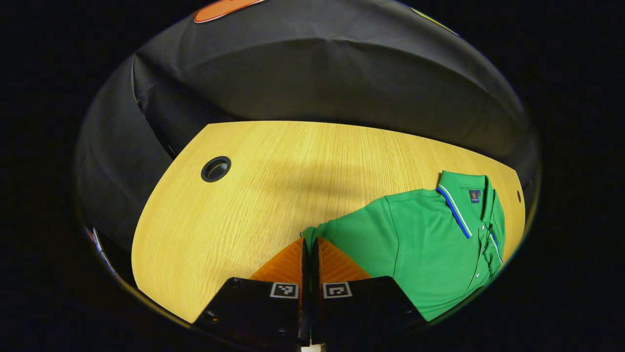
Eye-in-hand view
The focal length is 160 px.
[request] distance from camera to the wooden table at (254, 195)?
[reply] approximately 164 millimeters
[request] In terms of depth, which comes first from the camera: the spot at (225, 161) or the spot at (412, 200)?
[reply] the spot at (412, 200)
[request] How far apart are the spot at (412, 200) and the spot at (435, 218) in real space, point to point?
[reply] approximately 43 millimeters
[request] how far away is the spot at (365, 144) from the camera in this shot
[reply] approximately 214 millimeters
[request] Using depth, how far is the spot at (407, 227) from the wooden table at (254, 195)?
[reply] approximately 177 millimeters
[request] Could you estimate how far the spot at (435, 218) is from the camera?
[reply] approximately 143 millimeters
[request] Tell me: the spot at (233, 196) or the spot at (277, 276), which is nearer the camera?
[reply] the spot at (277, 276)
